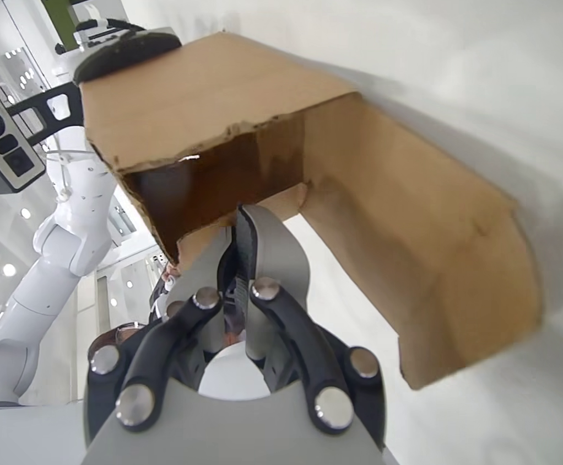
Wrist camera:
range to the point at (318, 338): 70 mm
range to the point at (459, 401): 107 mm
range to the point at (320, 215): 133 mm
